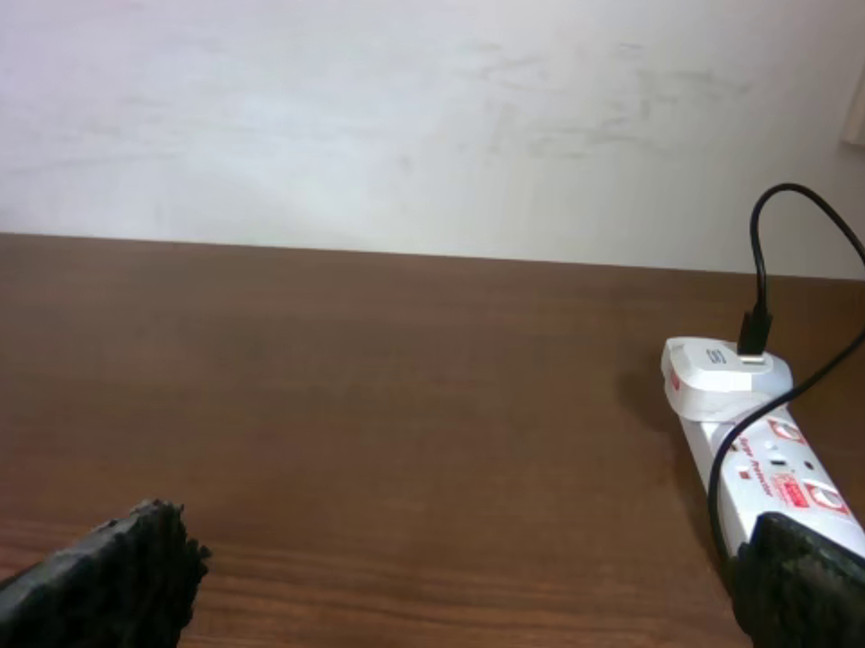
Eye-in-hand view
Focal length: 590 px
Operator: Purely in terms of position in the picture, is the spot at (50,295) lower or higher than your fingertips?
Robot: higher
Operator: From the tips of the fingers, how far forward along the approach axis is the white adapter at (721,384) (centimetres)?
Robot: 22.7
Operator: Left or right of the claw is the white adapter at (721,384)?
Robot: right
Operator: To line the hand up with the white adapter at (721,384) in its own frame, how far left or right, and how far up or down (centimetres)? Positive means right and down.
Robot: (14.7, 10.5)
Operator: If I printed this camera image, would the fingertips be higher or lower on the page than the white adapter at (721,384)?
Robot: lower
